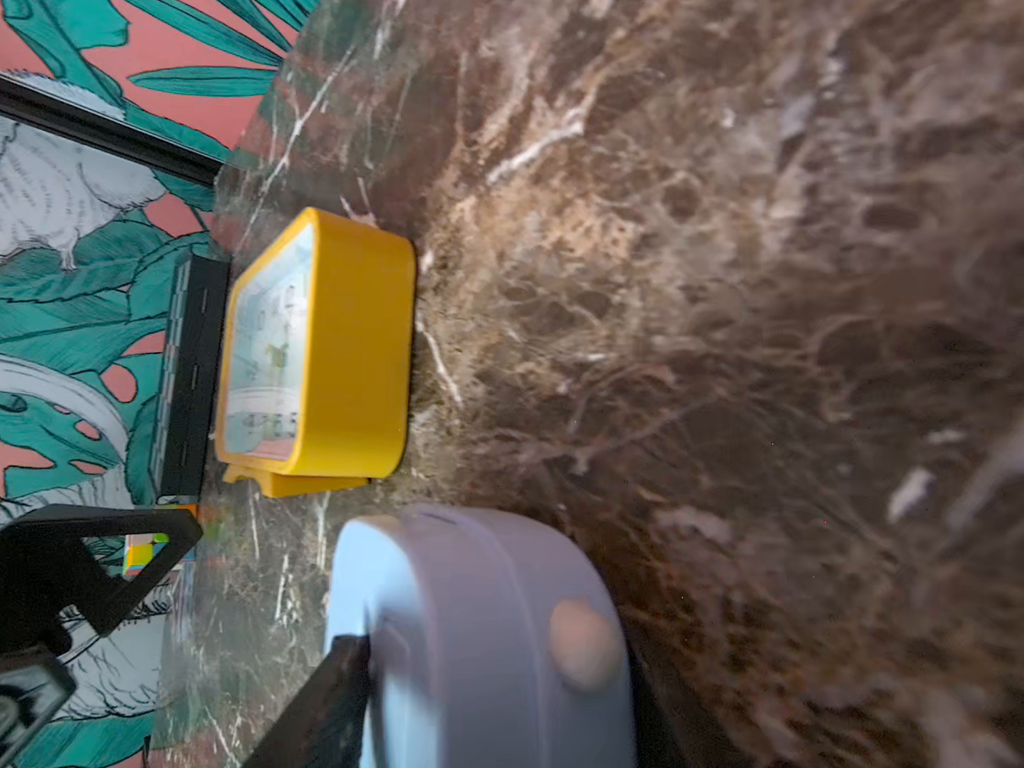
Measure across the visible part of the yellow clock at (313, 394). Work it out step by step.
True span ≈ 10.5 cm
Opposite edges: (304, 494), (332, 214)
Apparent span = √((332 − 304)² + (494 − 214)²) = 281 px
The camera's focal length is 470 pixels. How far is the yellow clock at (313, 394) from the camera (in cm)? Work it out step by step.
Depth = focal length × true span / apparent span = 470 × 10.5 / 281 = 17.6 cm
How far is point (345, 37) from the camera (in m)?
0.294
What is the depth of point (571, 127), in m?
0.137
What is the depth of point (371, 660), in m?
0.096
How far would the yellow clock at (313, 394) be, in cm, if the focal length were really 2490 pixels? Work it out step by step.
Depth = focal length × true span / apparent span = 2490 × 10.5 / 281 = 93.0 cm
